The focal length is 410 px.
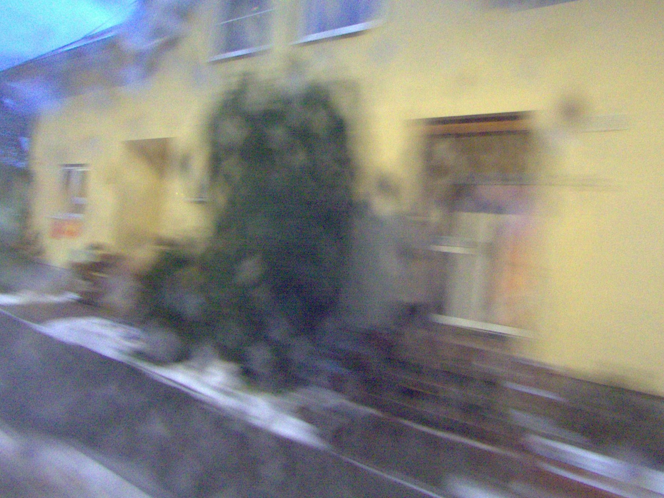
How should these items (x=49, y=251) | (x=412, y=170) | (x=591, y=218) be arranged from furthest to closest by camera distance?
(x=49, y=251) > (x=412, y=170) > (x=591, y=218)

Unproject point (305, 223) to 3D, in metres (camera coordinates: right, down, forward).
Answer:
(-0.22, -0.20, 3.46)

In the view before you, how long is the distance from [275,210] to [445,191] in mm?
3295

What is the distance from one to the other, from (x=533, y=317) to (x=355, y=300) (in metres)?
2.02

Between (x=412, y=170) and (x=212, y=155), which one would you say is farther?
(x=412, y=170)

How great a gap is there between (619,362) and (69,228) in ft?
28.4

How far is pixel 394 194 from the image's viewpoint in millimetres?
4966

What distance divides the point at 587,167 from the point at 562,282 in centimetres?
109

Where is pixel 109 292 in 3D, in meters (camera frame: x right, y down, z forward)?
(-2.66, 0.51, 4.98)

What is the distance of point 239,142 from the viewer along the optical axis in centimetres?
369

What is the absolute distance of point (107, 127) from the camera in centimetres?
841

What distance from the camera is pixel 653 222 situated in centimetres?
363

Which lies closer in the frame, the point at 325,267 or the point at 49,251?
the point at 325,267

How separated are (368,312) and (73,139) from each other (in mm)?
7853

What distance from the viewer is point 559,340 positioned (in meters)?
3.91

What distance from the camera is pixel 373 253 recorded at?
5000 mm

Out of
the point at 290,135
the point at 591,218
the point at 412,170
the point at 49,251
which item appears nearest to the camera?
the point at 290,135

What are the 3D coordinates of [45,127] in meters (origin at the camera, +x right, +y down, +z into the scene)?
(-6.69, -2.72, 9.81)

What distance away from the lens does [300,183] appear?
348 centimetres

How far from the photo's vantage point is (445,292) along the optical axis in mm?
5830

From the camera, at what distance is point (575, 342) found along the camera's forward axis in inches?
152

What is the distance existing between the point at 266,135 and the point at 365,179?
0.95 meters

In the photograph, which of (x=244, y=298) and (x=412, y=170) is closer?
(x=244, y=298)
